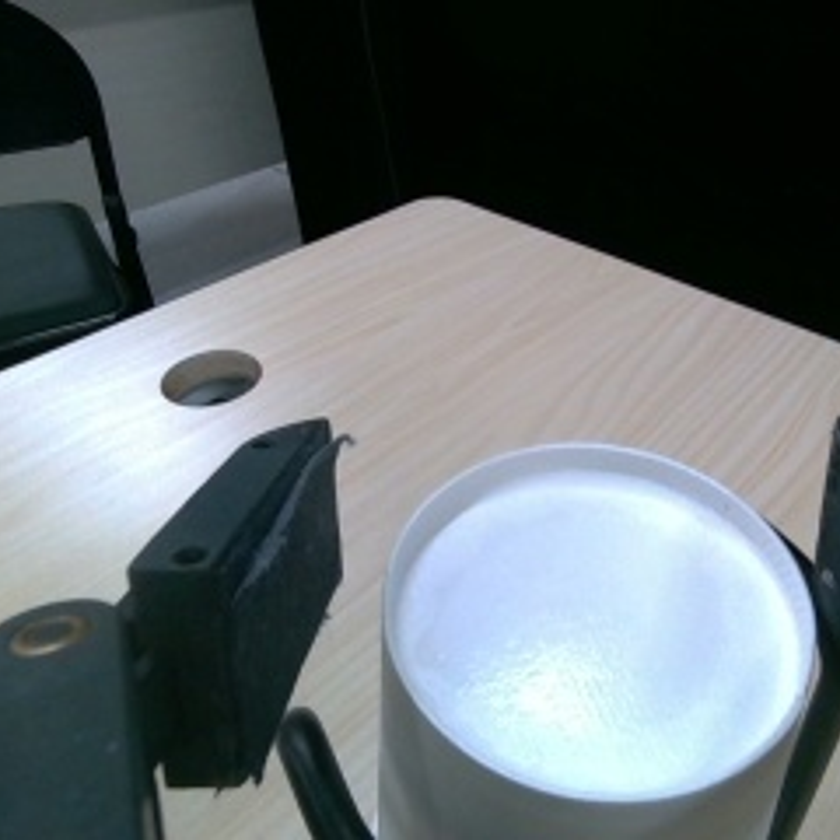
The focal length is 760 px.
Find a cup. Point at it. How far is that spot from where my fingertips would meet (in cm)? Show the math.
Where the fingertips would meet: at (569, 470), depth ~ 11.4 cm
Cup: at (600, 663), depth ~ 10.0 cm
Forward = object depth - fingertip depth = 10.0 - 11.4 = -1.4 cm
Right of the fingertips ~ 0.3 cm
Down from the fingertips ~ 2.4 cm
Distance = sqrt(forward**2 + right**2 + down**2) = sqrt((-1.4)**2 + 0.3**2 + 2.4**2) = 2.8 cm
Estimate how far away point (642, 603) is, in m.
0.108
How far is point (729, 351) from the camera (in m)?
0.416
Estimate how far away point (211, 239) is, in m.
1.578
